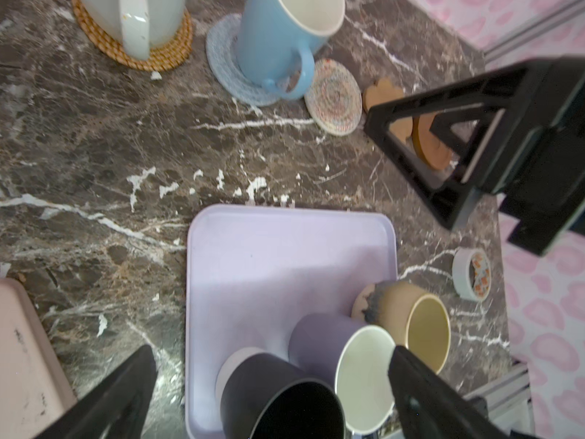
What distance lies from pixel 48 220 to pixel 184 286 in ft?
0.408

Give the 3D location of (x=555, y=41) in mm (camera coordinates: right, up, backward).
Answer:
(591, 377, -617)

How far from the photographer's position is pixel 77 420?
0.182 ft

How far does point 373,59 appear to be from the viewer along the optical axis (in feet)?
1.408

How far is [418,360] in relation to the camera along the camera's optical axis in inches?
3.38

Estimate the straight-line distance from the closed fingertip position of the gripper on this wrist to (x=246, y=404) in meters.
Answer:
0.116

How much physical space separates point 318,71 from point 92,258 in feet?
1.132

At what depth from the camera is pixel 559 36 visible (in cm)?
61.1

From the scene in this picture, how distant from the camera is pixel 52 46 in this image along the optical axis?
0.642 ft

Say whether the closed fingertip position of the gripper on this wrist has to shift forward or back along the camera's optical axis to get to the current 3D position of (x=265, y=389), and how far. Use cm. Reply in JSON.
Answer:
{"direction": "forward", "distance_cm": 8.5}

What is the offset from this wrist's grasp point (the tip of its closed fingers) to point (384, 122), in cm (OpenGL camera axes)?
(6.3, 10.4, -5.6)

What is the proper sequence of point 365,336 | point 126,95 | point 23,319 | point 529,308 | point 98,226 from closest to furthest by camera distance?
point 23,319, point 98,226, point 126,95, point 365,336, point 529,308

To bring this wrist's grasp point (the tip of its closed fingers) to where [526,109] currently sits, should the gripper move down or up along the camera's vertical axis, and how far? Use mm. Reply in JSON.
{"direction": "up", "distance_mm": 88}

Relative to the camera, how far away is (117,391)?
2.63 inches

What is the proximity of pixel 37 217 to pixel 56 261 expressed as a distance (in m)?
0.036

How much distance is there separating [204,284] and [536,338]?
0.776 m

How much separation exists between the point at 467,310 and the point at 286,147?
18.66 inches

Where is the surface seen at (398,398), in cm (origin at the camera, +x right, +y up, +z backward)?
(3.8, -6.1, -9.3)

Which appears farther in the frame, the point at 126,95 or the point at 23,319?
the point at 126,95

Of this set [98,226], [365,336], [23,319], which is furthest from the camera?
[365,336]

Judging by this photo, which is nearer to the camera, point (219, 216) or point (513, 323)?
point (219, 216)

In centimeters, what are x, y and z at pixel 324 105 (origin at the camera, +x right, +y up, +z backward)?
(4.3, 15.1, -35.3)

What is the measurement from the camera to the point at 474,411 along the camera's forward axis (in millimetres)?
67

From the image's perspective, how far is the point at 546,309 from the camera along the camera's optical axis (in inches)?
24.11

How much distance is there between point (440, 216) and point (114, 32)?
281mm

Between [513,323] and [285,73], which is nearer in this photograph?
[285,73]

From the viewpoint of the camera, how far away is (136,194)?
0.221m
